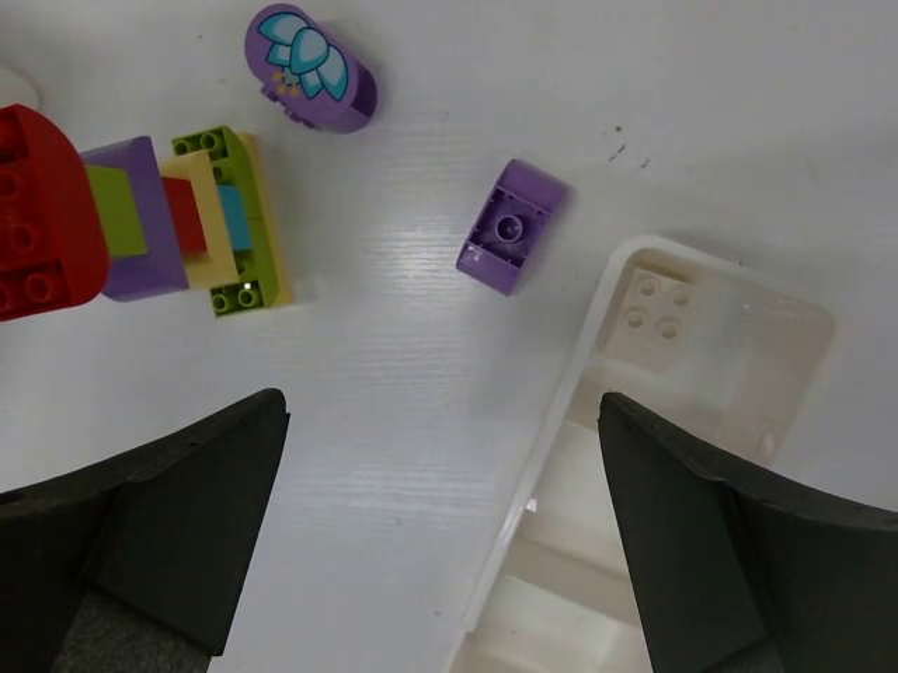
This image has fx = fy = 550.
The true width of the purple brick at x=525, y=196 is 3 centimetres.
The real-world length of the purple brick at x=525, y=196 comes to approximately 6 centimetres.
